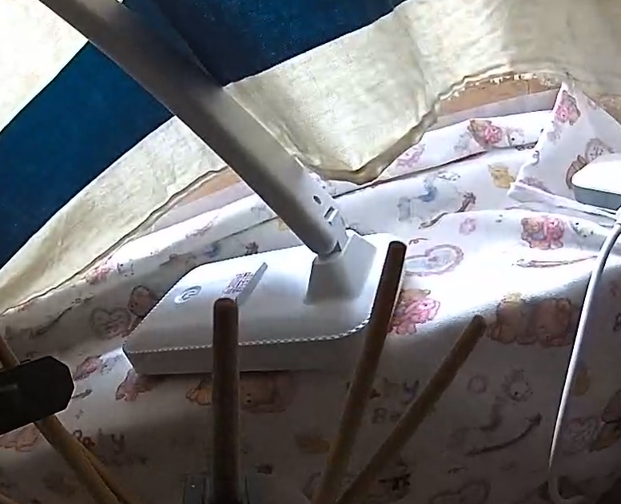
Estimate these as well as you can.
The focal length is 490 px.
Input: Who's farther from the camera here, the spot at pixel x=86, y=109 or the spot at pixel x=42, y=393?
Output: the spot at pixel x=86, y=109
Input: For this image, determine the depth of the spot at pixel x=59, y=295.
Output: 29.3 centimeters
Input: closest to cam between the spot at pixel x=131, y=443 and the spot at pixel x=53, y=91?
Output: the spot at pixel x=131, y=443
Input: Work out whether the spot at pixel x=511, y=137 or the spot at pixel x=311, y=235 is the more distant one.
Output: the spot at pixel x=511, y=137
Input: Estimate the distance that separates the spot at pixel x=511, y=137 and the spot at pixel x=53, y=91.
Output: 27.5 centimeters
